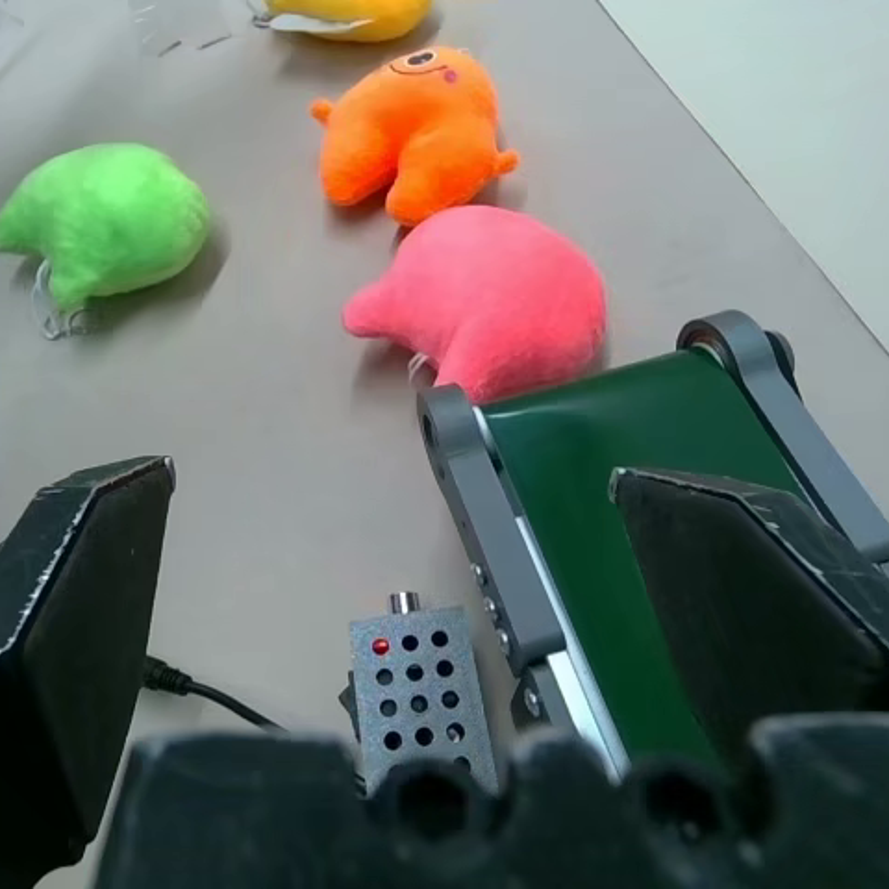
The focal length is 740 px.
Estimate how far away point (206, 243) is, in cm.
37.5
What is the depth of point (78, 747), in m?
0.066
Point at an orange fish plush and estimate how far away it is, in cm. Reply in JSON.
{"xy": [413, 128], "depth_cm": 35.3}
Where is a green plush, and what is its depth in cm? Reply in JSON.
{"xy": [117, 221], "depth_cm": 32.6}
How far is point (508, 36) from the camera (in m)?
0.442
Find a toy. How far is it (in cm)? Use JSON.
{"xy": [488, 295], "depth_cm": 28.4}
